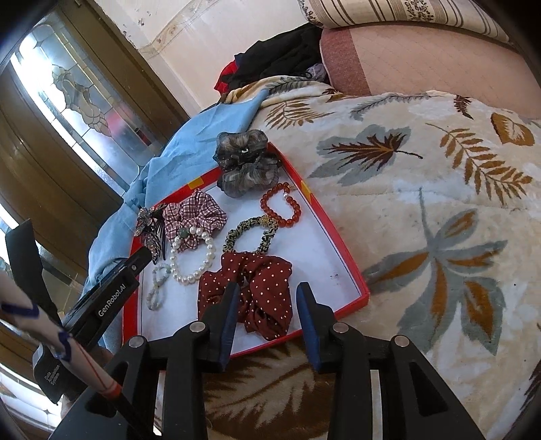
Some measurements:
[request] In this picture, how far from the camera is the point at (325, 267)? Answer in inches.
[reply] Its depth is about 7.0 inches.
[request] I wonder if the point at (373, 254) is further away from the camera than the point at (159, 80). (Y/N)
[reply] N
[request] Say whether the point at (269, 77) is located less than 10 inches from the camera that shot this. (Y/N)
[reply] N
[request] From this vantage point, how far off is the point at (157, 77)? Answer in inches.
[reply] Around 30.2 inches.
